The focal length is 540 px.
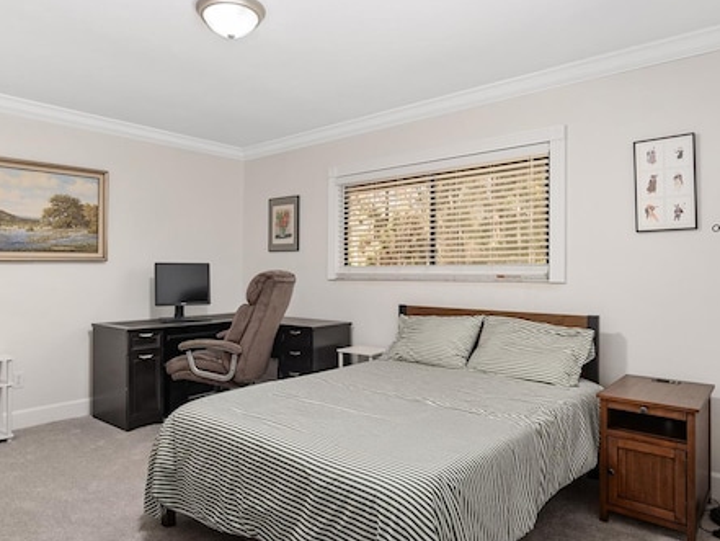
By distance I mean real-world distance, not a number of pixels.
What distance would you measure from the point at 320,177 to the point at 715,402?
3498 millimetres

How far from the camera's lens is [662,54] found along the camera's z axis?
321cm

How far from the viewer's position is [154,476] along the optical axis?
2518 millimetres

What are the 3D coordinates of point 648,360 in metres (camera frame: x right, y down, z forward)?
(1.71, 0.53, 3.26)

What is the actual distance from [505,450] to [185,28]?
2.64 metres

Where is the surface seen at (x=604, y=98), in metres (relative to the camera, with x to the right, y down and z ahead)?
(1.53, -1.07, 3.45)

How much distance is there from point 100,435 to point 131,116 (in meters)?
2.63

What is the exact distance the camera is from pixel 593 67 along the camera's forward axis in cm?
344

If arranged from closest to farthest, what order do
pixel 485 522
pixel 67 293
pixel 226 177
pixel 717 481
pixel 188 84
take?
pixel 485 522, pixel 717 481, pixel 188 84, pixel 67 293, pixel 226 177

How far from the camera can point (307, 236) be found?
5.19 meters

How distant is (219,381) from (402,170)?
2.22m

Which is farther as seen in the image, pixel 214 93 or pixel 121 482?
pixel 214 93

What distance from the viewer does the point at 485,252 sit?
4068mm

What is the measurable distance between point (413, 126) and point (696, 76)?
6.39 ft

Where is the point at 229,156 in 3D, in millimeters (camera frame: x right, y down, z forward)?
(-1396, -1215, 5683)

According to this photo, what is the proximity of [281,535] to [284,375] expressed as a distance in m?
2.71

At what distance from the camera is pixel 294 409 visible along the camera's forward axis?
253 centimetres

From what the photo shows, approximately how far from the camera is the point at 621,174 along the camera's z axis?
338cm

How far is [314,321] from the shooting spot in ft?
16.0

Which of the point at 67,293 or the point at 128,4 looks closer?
the point at 128,4

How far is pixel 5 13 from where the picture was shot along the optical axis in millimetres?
2715

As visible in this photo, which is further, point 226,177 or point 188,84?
point 226,177

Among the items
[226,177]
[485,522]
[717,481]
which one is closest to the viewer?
[485,522]
